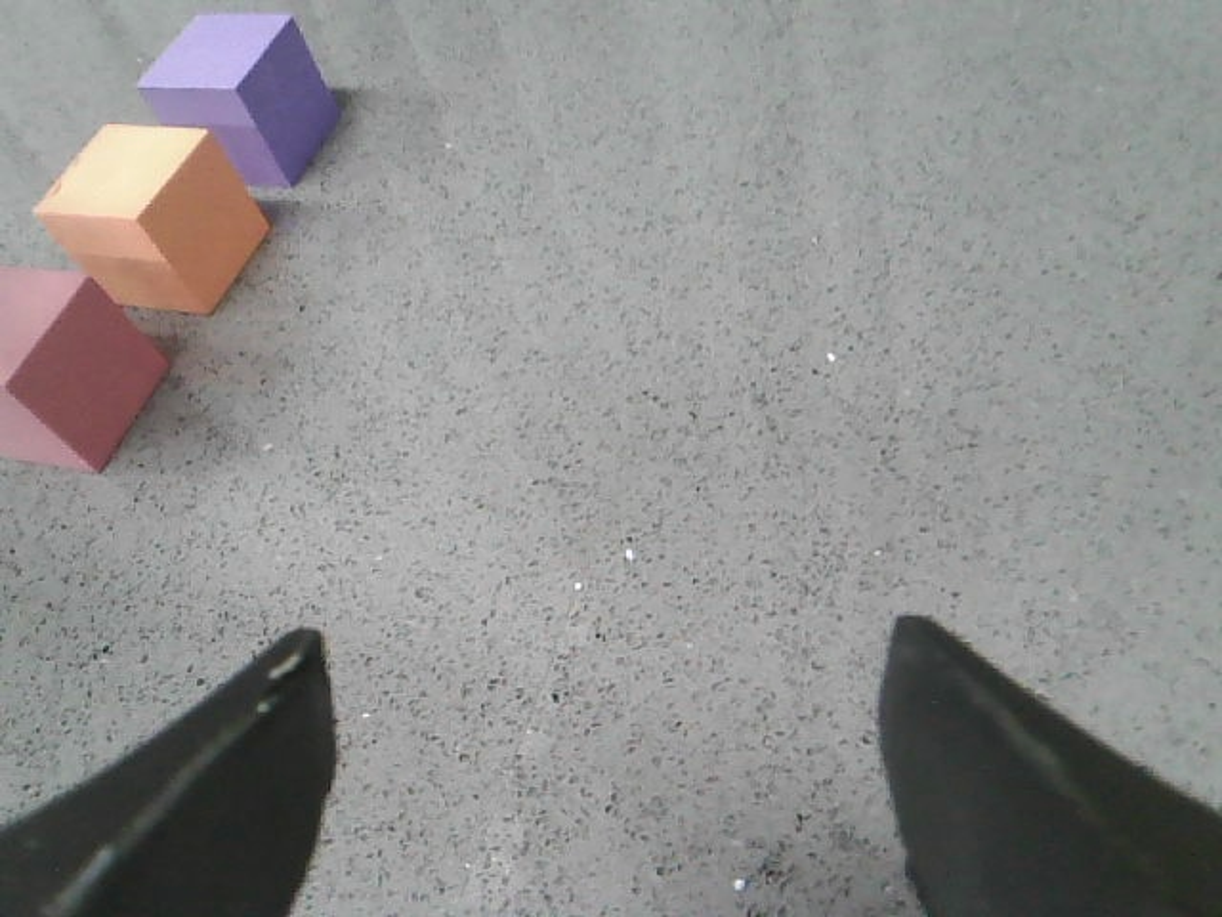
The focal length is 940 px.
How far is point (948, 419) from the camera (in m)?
0.338
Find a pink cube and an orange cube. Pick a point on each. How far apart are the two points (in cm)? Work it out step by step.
Pink cube: at (83, 371), depth ≈ 38.5 cm
Orange cube: at (149, 209), depth ≈ 40.4 cm
Offset across the image ≈ 7.3 cm
Depth offset = 40.4 − 38.5 = 1.9 cm
Total distance = √(offset across the image² + depth offset²) = √(7.3² + 1.9²) = 7.5 cm
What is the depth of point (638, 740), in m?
0.293
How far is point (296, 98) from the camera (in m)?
0.485
